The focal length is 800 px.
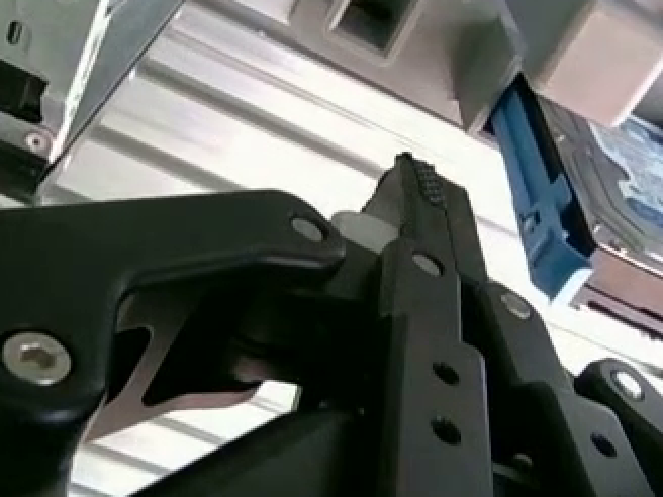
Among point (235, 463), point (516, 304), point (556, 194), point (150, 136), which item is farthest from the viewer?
point (150, 136)

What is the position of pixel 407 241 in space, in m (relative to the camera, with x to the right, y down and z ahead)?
(0.012, -0.001, 0.126)

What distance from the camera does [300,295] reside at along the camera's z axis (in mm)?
112

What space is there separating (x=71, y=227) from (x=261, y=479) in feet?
0.13

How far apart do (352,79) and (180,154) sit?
0.288 feet

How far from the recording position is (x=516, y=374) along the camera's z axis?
0.360 ft

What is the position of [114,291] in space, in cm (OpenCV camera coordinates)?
(-2.4, 0.5, 8.9)

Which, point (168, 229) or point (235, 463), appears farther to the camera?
point (168, 229)

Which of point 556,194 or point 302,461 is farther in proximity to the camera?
point 556,194

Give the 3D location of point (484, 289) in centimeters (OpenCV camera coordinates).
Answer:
(2.4, 0.7, 12.7)

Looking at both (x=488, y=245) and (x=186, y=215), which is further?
(x=488, y=245)

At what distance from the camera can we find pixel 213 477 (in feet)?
0.25

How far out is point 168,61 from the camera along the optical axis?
352 mm

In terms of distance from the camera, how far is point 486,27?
33.1cm

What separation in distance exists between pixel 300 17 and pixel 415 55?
0.167 feet

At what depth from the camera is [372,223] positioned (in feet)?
0.46

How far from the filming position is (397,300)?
0.356 ft

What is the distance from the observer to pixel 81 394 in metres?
0.07

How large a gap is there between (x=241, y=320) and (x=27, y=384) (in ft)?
0.13

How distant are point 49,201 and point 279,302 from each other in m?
0.31

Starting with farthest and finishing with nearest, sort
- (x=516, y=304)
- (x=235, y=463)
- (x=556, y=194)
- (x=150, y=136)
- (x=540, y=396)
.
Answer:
(x=150, y=136) → (x=556, y=194) → (x=516, y=304) → (x=540, y=396) → (x=235, y=463)

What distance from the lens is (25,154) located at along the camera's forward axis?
19.2 centimetres

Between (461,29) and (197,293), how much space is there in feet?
0.85
